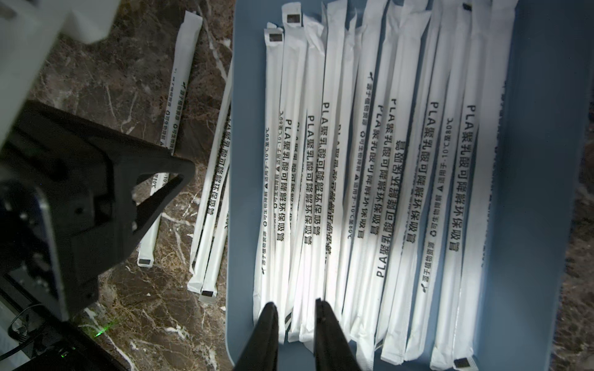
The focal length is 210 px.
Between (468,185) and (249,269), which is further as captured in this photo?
(249,269)

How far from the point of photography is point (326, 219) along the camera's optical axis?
161 millimetres

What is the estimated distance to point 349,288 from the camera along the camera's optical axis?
16.0 centimetres

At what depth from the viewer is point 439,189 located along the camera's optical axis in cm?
14.2

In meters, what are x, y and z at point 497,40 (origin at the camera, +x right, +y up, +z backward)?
(0.127, 0.087, -0.129)

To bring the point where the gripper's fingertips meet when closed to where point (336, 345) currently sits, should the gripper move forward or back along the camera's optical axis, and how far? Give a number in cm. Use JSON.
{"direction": "back", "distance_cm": 2.8}

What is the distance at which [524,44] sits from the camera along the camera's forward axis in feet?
0.41

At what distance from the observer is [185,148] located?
0.21m

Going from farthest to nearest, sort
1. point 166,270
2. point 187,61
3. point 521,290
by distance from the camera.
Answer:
point 166,270 > point 187,61 > point 521,290

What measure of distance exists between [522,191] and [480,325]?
0.09 m

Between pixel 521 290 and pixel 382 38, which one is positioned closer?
pixel 521 290

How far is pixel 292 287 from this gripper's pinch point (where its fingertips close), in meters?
0.08

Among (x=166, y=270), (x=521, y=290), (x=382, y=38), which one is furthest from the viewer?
(x=166, y=270)

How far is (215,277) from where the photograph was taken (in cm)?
20.3

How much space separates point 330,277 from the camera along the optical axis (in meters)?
0.16

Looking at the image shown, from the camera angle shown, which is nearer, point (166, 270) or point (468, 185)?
point (468, 185)

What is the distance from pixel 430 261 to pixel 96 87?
0.36 m

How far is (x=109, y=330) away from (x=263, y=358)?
30.3cm

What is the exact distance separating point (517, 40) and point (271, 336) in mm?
203

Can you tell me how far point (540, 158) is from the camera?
0.12 metres

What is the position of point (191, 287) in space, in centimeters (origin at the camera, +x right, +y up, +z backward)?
(-10.3, -9.1, -20.9)

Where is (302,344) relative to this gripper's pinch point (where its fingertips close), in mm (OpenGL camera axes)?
(7, -70, -80)

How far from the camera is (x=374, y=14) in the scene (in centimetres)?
14.1

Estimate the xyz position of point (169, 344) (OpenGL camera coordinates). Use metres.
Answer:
(-0.135, -0.155, -0.225)

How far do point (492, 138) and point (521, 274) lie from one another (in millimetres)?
78

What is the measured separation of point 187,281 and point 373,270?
7.16 inches

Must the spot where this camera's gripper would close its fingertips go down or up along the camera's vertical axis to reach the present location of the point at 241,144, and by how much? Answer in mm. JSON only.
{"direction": "up", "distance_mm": 81}
